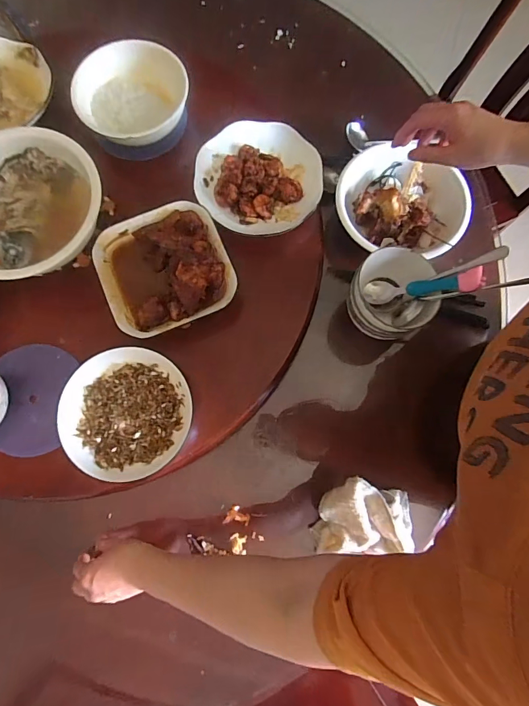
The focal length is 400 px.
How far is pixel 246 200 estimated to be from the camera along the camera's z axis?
58.9cm

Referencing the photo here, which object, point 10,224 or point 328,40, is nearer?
point 10,224

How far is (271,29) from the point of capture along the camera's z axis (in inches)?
29.68

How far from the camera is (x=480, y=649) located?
0.202 m

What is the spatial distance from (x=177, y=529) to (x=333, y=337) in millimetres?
413

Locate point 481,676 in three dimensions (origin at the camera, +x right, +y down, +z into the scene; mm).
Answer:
(109, 162, 200)

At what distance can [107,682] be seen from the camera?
1.586 meters

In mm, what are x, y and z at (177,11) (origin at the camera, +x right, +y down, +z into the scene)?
(-170, -665, 774)

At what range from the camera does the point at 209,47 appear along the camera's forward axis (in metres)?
0.737

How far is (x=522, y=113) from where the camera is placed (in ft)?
2.972

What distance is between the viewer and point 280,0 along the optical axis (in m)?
0.765

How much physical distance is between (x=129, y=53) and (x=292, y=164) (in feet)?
0.992

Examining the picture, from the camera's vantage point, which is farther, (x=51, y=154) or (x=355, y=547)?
(x=51, y=154)

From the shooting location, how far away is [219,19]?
0.755m

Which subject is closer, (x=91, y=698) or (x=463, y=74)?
(x=463, y=74)

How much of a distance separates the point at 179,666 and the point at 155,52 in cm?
211.9

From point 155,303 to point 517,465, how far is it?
1.434 ft

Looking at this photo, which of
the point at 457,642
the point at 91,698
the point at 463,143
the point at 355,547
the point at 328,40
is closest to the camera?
the point at 457,642

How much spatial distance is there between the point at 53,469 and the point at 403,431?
0.783 meters

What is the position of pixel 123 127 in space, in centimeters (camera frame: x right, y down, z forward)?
(-22.0, -35.0, 61.8)

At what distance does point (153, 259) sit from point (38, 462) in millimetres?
320

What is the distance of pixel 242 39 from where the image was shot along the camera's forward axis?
2.451ft

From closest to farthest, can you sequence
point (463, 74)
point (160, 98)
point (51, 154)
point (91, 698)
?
1. point (51, 154)
2. point (160, 98)
3. point (463, 74)
4. point (91, 698)
